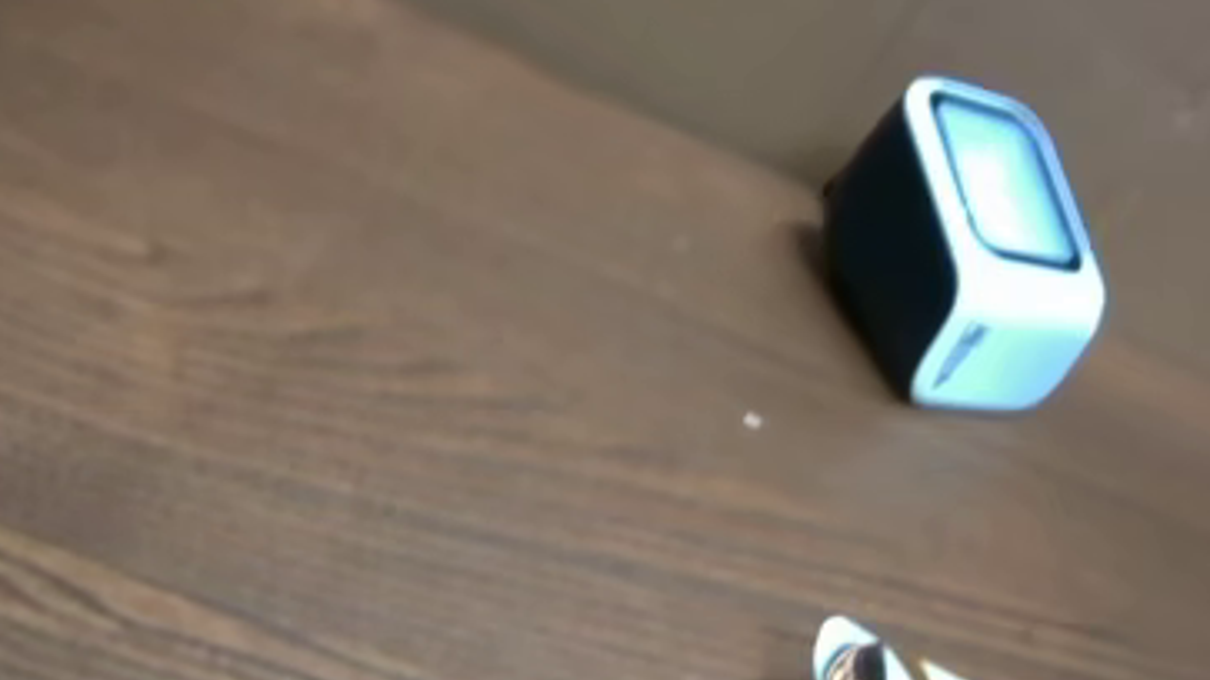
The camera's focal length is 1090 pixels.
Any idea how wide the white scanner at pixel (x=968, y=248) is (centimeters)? Maybe 10.7 cm.
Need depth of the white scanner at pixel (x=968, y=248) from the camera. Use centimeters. Depth: 42.3 cm.
